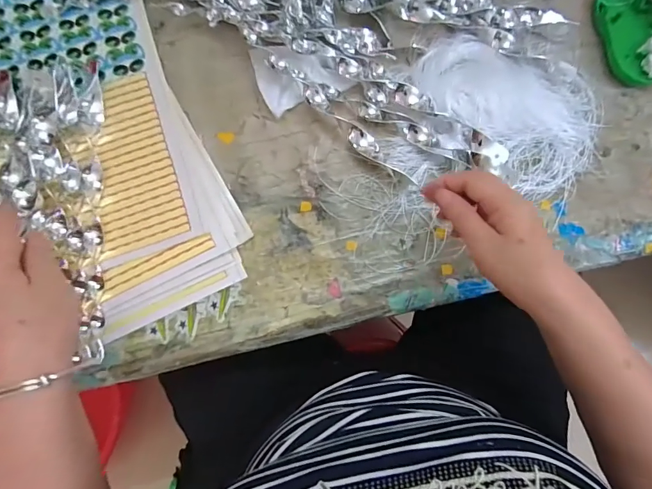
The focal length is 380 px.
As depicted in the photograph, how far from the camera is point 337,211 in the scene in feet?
1.310

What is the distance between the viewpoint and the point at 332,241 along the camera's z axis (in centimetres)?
39.8

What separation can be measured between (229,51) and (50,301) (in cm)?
30.1

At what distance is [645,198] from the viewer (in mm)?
389

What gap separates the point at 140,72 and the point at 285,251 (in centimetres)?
24.5

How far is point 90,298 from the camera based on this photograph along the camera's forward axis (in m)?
0.387

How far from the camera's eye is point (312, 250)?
397 millimetres

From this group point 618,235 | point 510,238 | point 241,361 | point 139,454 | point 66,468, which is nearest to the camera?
point 510,238

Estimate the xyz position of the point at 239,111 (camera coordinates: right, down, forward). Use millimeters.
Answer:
(-93, -145, 418)

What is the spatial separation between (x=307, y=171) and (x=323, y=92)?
0.087m

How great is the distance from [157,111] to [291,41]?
0.158 metres

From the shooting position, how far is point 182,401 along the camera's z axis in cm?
47.9

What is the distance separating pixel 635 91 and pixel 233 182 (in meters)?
0.463

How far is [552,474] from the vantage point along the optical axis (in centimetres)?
21.4

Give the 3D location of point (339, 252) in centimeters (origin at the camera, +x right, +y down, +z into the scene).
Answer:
(1.5, 0.7, 39.8)

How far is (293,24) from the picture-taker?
0.387 m

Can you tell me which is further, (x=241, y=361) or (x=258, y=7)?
(x=241, y=361)

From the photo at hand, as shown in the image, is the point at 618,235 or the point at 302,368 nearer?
the point at 618,235

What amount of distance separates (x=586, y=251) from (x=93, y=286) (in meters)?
0.497

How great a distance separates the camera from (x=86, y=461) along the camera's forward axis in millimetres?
308

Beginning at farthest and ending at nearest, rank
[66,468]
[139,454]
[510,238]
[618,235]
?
[139,454], [618,235], [66,468], [510,238]

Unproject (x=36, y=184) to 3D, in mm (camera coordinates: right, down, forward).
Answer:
(-272, -58, 388)
